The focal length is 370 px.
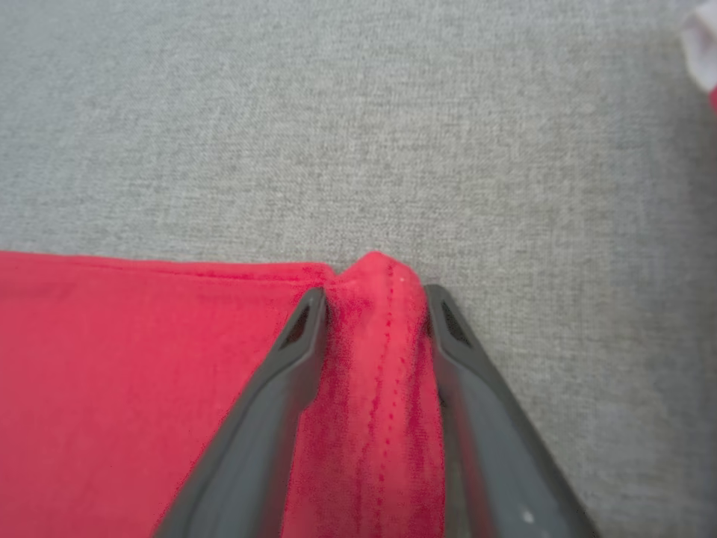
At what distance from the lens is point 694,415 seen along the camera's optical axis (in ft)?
0.25

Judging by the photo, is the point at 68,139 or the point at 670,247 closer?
the point at 670,247

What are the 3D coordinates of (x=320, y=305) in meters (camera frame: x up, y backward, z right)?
(-0.010, -0.095, -0.010)

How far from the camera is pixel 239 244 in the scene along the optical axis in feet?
0.36

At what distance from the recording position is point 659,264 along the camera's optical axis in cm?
8.5

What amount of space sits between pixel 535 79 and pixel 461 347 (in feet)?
0.27

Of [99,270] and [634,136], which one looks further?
[99,270]

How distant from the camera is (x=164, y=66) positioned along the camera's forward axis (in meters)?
0.14

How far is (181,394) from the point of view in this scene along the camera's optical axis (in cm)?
10.3

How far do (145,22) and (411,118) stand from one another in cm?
13.3

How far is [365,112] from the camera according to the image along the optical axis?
0.375 feet

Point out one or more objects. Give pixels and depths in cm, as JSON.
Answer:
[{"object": "red fabric", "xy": [70, 373], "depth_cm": 11.3}]

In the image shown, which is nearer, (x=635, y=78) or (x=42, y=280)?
(x=635, y=78)

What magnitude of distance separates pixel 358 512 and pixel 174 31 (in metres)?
0.18

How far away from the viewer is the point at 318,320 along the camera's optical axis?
0.09 meters

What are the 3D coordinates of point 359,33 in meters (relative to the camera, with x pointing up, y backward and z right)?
(0.081, -0.125, 0.000)

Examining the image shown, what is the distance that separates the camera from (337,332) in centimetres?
9.7

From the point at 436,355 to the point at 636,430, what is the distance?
4.6cm
